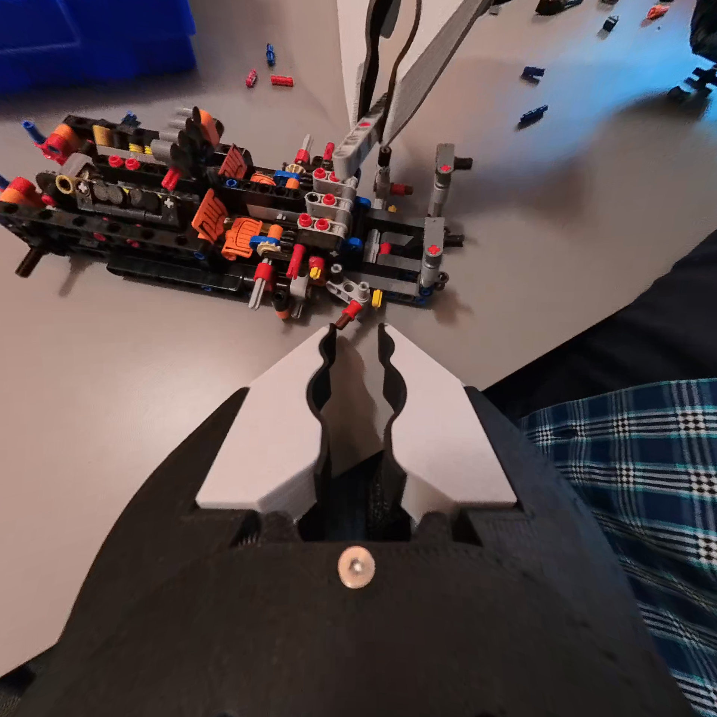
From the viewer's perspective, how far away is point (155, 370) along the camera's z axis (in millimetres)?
149

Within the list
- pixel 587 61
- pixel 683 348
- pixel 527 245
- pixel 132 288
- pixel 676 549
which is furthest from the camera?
pixel 587 61

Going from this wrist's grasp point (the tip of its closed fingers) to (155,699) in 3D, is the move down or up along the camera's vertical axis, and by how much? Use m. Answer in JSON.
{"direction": "down", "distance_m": 0.058}

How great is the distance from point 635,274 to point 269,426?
23.7 centimetres

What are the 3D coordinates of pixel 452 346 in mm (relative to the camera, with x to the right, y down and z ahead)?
(52, -7, 165)

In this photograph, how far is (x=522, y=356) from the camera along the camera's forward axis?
166 millimetres

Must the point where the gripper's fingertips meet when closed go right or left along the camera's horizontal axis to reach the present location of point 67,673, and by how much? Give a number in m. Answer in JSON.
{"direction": "left", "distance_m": 0.041}

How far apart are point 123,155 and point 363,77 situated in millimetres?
126

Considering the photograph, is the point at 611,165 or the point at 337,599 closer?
the point at 337,599

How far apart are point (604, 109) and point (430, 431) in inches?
12.73

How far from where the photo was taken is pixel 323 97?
221 mm

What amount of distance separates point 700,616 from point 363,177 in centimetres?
25.4

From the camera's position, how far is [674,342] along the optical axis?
0.129 metres

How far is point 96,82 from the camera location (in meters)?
0.208

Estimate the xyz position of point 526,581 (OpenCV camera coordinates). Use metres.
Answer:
(0.027, 0.035, 0.048)

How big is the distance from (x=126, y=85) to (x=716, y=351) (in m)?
0.365

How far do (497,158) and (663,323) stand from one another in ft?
0.501

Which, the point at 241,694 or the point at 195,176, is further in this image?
the point at 195,176

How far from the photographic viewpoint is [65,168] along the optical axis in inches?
6.06

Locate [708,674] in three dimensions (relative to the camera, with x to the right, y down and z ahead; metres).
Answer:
(0.119, 0.107, 0.102)

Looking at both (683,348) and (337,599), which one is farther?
(683,348)

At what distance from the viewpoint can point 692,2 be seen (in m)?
0.303

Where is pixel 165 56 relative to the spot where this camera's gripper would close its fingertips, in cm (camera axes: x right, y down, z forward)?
(-13.1, -19.0, 5.2)

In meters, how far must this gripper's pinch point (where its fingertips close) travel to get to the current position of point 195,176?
0.104

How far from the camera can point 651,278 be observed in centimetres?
18.9

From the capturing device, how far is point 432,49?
0.385ft

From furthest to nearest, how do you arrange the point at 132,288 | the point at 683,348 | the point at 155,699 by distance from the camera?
the point at 132,288
the point at 683,348
the point at 155,699
